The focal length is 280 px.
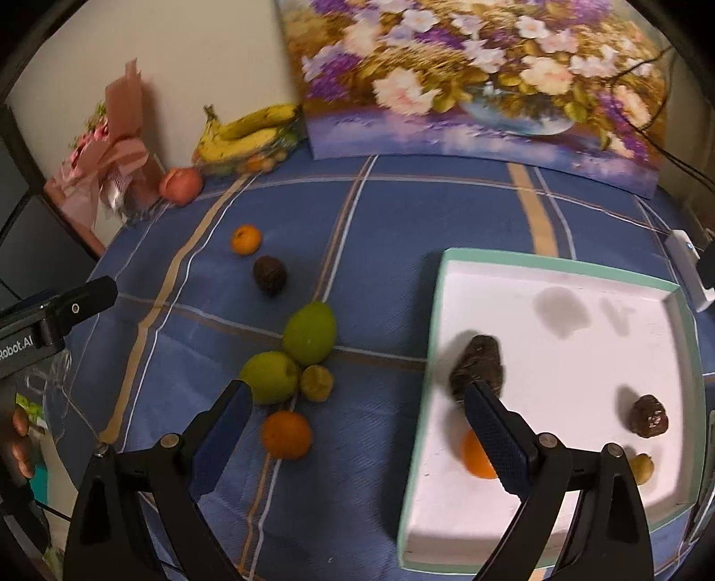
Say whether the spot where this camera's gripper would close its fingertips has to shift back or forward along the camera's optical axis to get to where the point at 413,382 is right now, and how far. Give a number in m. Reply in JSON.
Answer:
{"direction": "forward", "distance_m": 0.058}

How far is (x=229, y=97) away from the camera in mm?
364

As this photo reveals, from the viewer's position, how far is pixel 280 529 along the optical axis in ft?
0.468

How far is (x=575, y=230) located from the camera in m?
0.215

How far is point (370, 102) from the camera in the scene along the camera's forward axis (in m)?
0.295

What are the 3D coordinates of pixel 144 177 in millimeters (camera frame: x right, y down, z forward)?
(-410, -250, 366)

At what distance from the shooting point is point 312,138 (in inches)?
14.03

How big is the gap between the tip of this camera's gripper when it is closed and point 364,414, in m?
0.066

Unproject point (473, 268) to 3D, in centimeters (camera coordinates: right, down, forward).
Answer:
(9.6, -3.2, 21.0)

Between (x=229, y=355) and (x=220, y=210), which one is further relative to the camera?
(x=220, y=210)

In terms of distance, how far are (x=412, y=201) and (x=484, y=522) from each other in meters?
0.301

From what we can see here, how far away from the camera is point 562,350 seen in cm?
16.7

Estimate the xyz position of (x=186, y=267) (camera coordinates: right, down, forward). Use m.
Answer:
(-0.222, -0.051, 0.307)

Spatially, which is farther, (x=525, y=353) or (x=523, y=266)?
(x=523, y=266)

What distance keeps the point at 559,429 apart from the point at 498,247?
0.164 m

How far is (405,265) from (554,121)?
0.304m

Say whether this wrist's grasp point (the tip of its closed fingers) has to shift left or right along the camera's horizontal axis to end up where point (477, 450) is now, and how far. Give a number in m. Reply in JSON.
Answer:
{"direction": "right", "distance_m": 0.067}

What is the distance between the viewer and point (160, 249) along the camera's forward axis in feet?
1.167

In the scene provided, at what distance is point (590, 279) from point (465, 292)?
0.415 ft

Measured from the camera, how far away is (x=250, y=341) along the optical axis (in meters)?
0.232

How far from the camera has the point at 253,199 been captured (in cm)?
35.1

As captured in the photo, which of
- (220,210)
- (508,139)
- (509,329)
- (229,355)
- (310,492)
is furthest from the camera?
(220,210)

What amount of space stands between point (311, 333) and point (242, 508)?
150 millimetres

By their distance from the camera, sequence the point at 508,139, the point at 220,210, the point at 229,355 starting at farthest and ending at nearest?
1. the point at 220,210
2. the point at 508,139
3. the point at 229,355

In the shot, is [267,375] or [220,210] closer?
[267,375]

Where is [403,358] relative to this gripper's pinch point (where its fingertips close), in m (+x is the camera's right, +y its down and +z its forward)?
(0.034, 0.002, 0.069)

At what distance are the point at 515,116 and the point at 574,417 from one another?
0.350m
